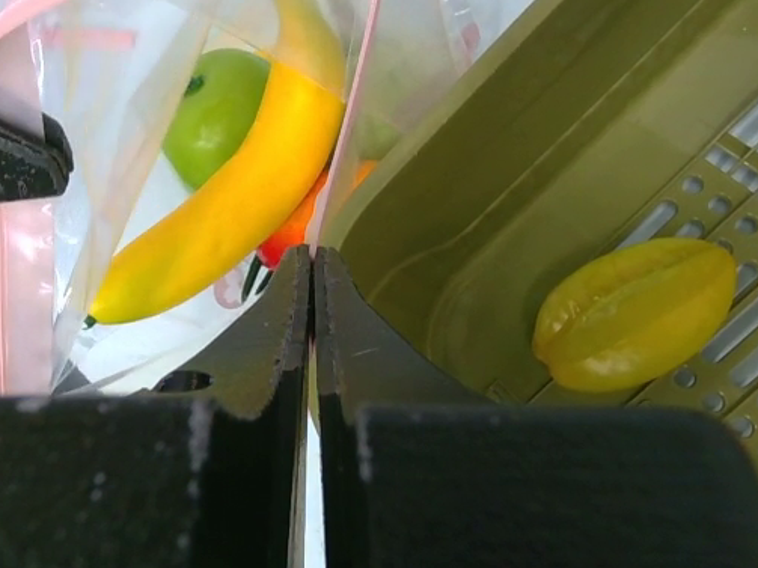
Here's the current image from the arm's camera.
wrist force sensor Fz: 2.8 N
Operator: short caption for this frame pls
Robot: Bagged fruit beside a basketed starfruit
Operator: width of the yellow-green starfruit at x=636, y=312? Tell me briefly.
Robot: Close to 61 mm.
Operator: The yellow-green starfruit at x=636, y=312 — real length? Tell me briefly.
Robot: close to 100 mm
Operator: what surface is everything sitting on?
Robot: a plain white surface
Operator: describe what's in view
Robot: A dark gripper points down between a clear plastic bag holding a banana, a round green fruit and something red-orange, and an olive green basket with a starfruit in it.
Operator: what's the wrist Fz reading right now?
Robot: The wrist force sensor reads 2.8 N on Fz.
